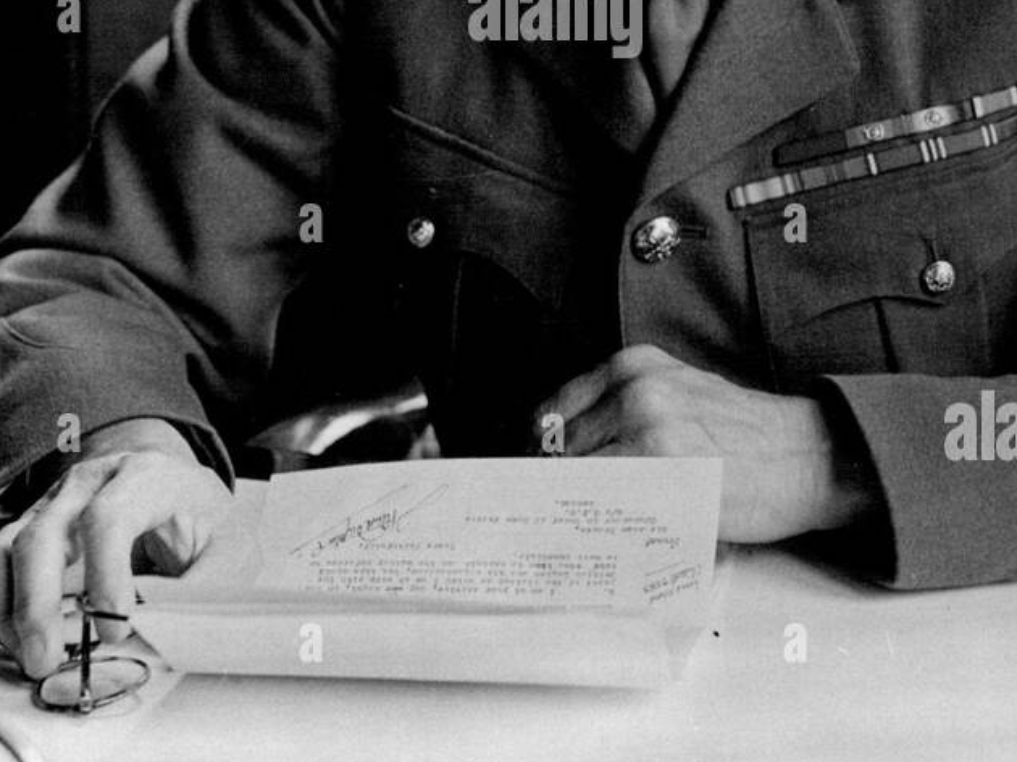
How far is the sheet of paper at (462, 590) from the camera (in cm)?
96.5
